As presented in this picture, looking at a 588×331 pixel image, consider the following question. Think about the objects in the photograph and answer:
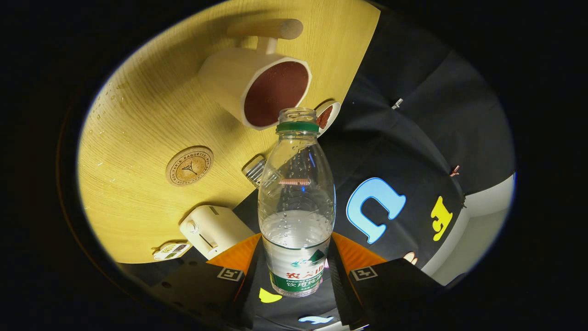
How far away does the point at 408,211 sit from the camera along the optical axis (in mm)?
646

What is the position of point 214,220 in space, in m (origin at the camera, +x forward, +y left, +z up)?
(0.310, 0.207, -0.138)

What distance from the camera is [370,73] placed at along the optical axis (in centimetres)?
60.8

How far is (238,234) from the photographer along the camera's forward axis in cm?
34.7

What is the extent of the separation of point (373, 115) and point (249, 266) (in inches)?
37.82

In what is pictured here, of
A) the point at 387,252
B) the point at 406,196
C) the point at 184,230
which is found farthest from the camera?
the point at 406,196

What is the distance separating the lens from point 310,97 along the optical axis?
1.320 ft

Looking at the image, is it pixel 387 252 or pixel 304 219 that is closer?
pixel 304 219

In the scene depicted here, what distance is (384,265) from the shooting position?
66mm

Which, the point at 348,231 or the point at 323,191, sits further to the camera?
the point at 348,231

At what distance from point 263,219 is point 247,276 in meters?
0.050

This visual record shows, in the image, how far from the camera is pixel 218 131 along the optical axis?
24.4 centimetres

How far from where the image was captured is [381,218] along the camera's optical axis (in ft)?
2.083

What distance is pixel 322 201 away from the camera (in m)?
0.099

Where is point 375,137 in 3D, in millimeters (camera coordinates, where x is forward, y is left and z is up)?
(768, -445, 226)

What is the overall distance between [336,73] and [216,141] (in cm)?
42.0

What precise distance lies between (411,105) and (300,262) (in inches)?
39.00

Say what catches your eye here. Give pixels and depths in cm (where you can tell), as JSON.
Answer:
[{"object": "cup", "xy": [255, 87]}, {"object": "coaster", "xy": [189, 166]}, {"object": "table", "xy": [151, 119]}, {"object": "bottle", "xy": [296, 202], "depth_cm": 9.6}]
